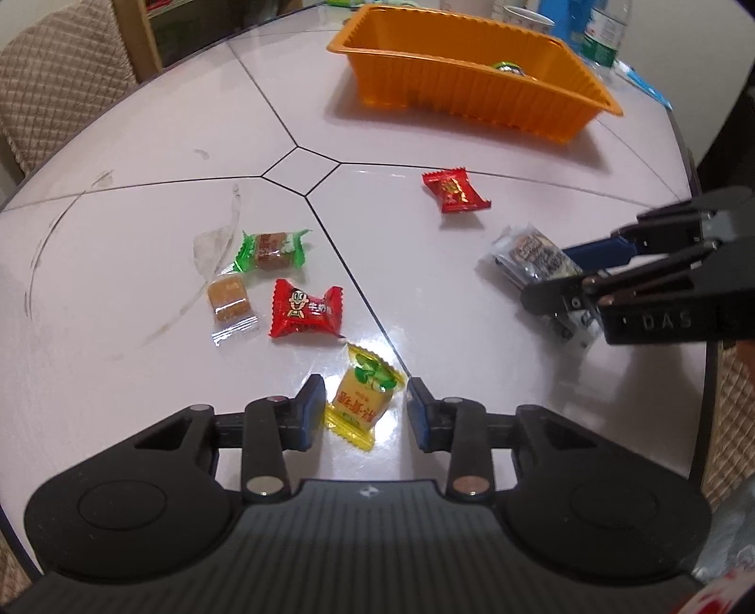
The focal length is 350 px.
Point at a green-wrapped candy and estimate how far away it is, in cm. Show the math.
Location: (272, 249)
Edges: (270, 234), (272, 270)
Span in pixels = √((272 − 270)² + (270 − 234)²) = 36 px
Actual span ≈ 2.2 cm
Depth = focal length × actual span ÷ span in pixels = 350 × 2.2 ÷ 36 = 21.4 cm
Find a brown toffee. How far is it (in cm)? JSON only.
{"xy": [229, 300], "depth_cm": 18.4}
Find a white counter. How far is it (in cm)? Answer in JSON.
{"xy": [142, 369], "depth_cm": 17.6}
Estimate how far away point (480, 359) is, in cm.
18.6
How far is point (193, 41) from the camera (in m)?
0.972
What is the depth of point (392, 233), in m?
0.227
